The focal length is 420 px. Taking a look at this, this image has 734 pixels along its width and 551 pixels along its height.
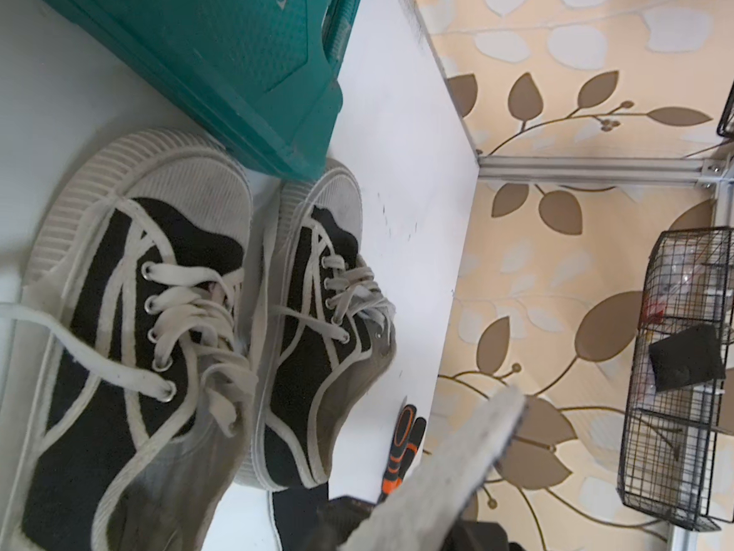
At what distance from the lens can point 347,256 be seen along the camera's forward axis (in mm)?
355

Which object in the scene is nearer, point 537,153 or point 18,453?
point 18,453

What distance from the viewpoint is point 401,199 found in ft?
1.734

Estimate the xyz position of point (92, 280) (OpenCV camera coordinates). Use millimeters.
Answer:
(-117, 3, 189)

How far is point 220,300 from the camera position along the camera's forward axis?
22.8 centimetres

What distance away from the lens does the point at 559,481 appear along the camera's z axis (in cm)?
66.7

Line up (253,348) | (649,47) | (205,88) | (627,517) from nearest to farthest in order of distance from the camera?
(205,88) → (253,348) → (649,47) → (627,517)

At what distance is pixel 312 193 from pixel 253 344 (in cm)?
11.2

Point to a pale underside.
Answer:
(443,474)

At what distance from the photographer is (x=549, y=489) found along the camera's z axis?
67.1cm

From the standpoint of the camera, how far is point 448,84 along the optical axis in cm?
64.8

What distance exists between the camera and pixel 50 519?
16.5cm

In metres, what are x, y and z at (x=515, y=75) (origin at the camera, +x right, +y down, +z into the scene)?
(0.212, -0.262, 0.604)

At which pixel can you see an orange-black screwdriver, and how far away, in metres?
(401, 449), 0.580 metres

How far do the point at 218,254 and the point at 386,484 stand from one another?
0.447 metres

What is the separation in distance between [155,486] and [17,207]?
0.467 feet

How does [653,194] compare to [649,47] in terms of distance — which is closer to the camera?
[649,47]

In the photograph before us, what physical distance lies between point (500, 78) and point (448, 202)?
17.9 cm

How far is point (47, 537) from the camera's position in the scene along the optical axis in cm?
16.3
